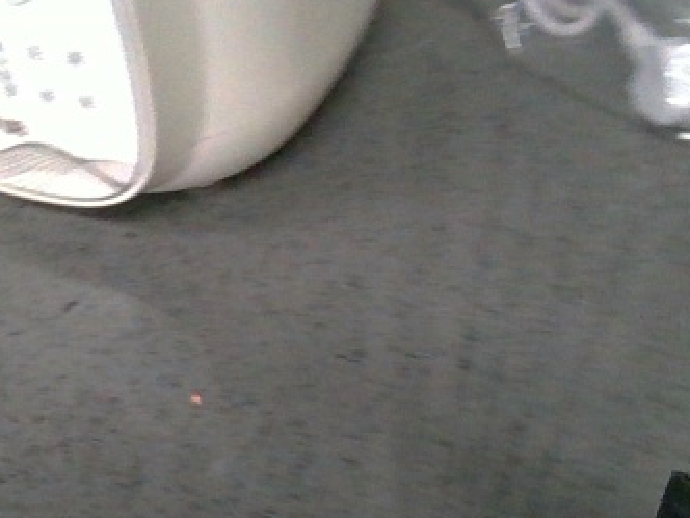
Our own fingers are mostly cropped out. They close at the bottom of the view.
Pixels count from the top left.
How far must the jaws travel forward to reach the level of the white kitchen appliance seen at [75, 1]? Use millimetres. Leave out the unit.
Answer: 186
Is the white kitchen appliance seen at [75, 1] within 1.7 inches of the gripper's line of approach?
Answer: no
